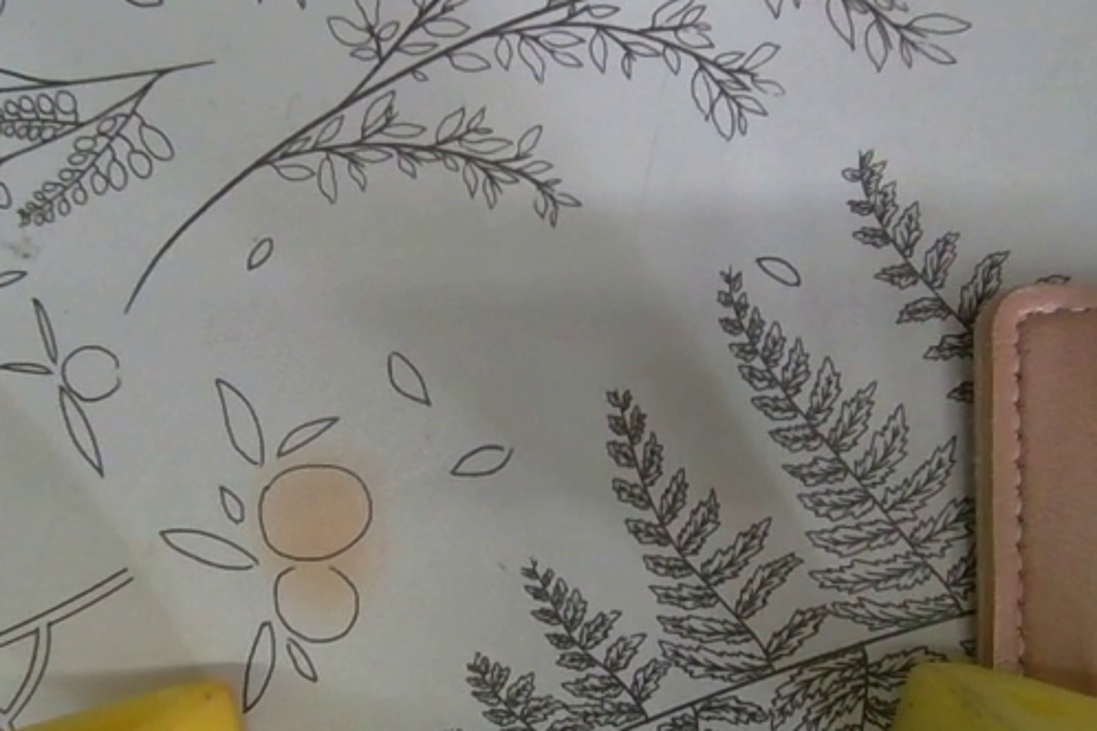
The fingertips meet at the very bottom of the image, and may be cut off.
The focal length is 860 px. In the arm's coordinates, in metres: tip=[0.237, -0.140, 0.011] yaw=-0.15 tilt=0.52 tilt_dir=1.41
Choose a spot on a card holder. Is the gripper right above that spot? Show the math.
Card holder: at (1062, 377)
Going straight down, the gripper lands at: (574, 711)
Error right in the image ≈ 0.053 m
Error up in the image ≈ 0.035 m
Image right, in the arm's axes = (cos(yaw), sin(yaw)) = (cos(-0.15), sin(-0.15)) = (0.989, -0.149)
Image up, in the arm's axes = (-sin(yaw), cos(yaw)) = (0.149, 0.989)
Move = error right × image right + error up × image up = 0.053 × (0.989, -0.149) + 0.035 × (0.149, 0.989) = (0.058, 0.027) m
Goal = tip + move = (0.237, -0.140) + (0.058, 0.027) = (0.295, -0.113) m
Distance to move = √(0.058² + 0.027²) = 0.064 m
Lined up (within 0.02 m)? 0.064 ≥ 0.02, so no
